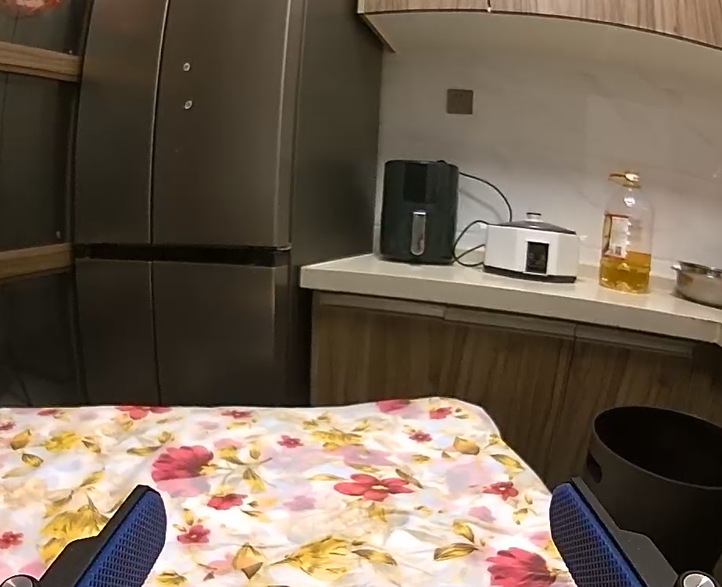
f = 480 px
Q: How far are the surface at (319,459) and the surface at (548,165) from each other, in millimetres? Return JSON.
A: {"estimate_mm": 1286}
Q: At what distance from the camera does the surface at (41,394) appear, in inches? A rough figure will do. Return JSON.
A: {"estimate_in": 48}
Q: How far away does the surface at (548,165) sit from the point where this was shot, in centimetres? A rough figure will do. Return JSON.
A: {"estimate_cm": 144}
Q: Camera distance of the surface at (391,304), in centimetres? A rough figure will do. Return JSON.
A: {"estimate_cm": 108}
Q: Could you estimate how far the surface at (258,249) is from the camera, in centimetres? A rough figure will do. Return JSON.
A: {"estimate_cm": 103}
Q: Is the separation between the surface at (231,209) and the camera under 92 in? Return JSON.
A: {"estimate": true}
